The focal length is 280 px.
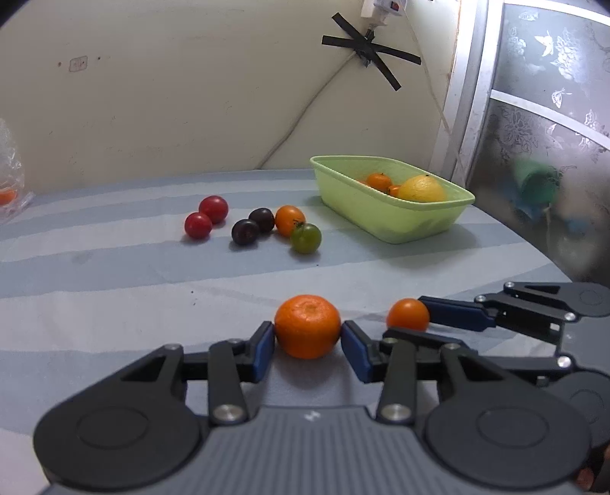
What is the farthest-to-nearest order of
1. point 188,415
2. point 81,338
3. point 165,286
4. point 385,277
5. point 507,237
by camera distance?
point 507,237 → point 385,277 → point 165,286 → point 81,338 → point 188,415

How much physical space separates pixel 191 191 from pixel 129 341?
25.8 cm

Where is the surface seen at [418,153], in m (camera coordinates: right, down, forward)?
(0.254, -0.261, 0.614)

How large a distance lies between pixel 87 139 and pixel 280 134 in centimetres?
34.7

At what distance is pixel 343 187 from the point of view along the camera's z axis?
0.30 m

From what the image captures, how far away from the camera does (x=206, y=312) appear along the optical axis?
18.1cm

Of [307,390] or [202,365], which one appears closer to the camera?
[202,365]

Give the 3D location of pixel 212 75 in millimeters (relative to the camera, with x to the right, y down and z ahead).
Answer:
(-159, -297, 362)

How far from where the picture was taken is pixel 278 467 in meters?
0.04

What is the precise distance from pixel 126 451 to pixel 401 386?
7.1 centimetres

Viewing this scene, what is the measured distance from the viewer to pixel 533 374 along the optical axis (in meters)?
0.09

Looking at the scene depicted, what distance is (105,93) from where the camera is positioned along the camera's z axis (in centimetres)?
29.7

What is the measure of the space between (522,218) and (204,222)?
612mm

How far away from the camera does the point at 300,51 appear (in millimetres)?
387

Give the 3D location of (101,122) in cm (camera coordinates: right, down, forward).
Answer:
(-33.9, -22.5, 32.1)

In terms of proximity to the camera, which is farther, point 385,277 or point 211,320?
point 385,277

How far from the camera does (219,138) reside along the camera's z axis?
1.414ft

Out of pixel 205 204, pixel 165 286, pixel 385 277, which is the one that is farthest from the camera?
pixel 205 204

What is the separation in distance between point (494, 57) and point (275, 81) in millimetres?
504

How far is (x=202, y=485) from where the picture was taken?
0.122ft

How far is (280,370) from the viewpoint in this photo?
0.15 metres

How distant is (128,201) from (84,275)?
0.537ft

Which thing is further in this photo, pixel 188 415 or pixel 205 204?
pixel 205 204
